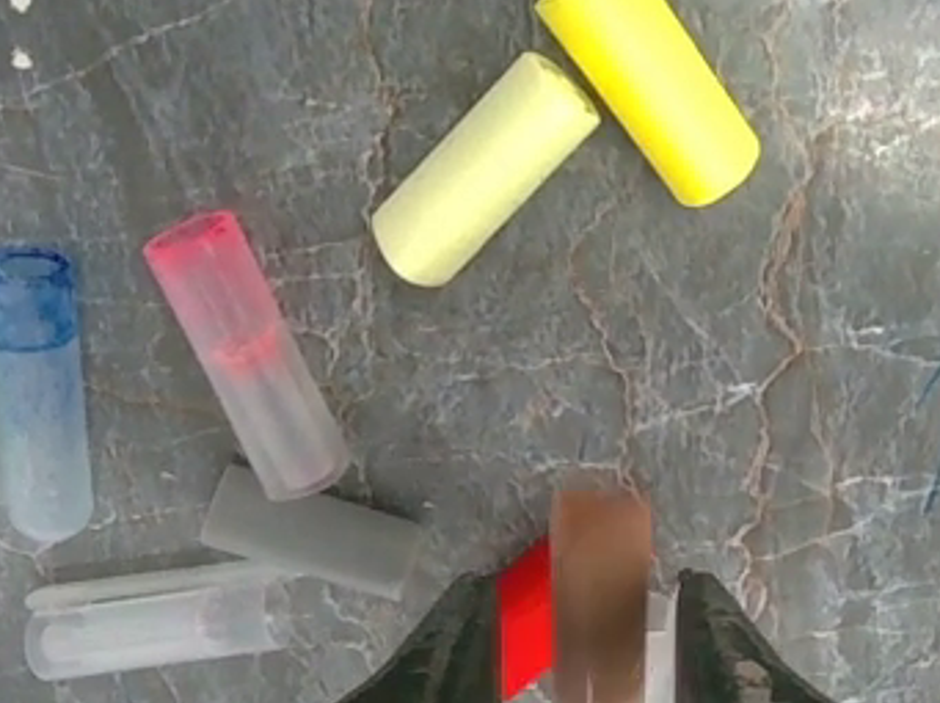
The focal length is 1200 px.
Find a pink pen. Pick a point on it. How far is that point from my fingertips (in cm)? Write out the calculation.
Where the fingertips would meet: at (587, 599), depth ≈ 14.9 cm
Pink pen: at (199, 255), depth ≈ 15.0 cm
Forward = object depth - fingertip depth = 15.0 - 14.9 = 0.1 cm
Right of the fingertips ≈ -4.9 cm
Down from the fingertips ≈ -4.3 cm
Total distance = sqrt(forward^2 + right^2 + down^2) = sqrt(0.1^2 + (-4.9)^2 + (-4.3)^2) = 6.5 cm
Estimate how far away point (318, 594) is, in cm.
18.8
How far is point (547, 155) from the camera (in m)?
0.145
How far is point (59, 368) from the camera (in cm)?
16.0
